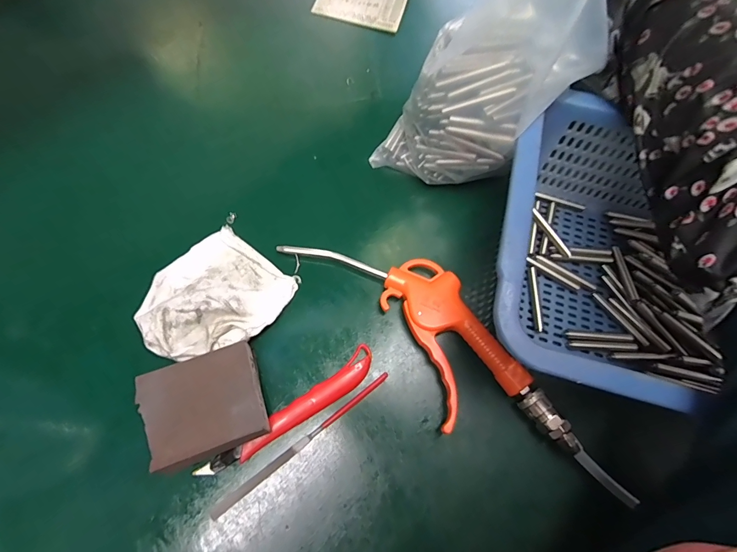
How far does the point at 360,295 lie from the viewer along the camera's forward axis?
1.059ft

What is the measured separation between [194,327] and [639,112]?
361 mm

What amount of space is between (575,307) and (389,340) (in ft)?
0.56

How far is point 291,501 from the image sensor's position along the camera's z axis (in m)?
0.27

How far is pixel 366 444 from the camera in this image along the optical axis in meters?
0.28

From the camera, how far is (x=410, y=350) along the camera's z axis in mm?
310

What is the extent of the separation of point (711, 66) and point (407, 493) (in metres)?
0.34

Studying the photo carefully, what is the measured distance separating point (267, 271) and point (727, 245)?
1.004 ft

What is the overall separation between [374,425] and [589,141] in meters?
0.30

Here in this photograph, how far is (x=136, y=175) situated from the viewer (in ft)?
2.78

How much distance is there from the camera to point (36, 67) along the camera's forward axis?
0.64 metres

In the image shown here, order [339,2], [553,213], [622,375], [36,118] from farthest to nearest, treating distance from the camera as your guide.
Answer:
[36,118], [339,2], [553,213], [622,375]

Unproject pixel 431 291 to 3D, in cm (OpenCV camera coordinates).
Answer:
(5.4, 1.3, 30.9)

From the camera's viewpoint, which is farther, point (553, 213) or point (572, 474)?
point (553, 213)

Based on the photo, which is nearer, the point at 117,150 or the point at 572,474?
the point at 572,474

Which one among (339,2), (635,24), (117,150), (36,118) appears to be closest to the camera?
(635,24)

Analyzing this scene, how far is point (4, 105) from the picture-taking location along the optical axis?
63.5 cm

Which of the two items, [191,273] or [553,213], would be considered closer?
[191,273]

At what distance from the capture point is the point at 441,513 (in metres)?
0.27

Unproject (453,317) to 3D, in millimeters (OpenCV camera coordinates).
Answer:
(70, 34, 300)

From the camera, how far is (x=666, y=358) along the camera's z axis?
1.002ft

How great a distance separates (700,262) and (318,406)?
0.26 m

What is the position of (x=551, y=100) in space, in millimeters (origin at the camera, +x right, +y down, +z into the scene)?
(143, -137, 283)
